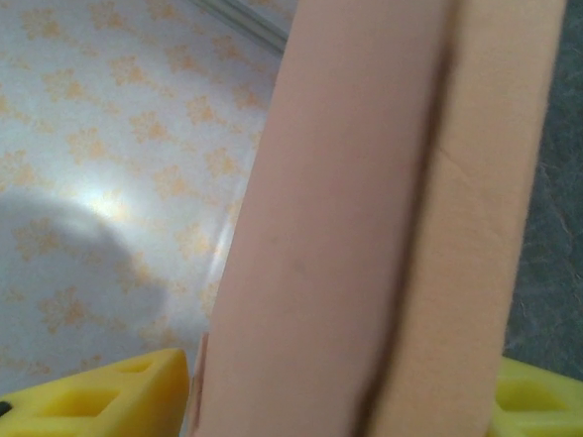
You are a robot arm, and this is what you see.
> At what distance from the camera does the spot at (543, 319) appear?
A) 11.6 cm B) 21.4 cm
B)
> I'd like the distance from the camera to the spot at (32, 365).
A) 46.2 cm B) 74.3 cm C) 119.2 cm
A)
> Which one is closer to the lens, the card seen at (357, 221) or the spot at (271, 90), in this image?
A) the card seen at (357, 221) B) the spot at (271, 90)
A)
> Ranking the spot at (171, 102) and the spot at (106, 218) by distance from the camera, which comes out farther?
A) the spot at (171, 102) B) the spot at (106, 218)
A)
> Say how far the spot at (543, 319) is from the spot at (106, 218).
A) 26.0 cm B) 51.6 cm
B)
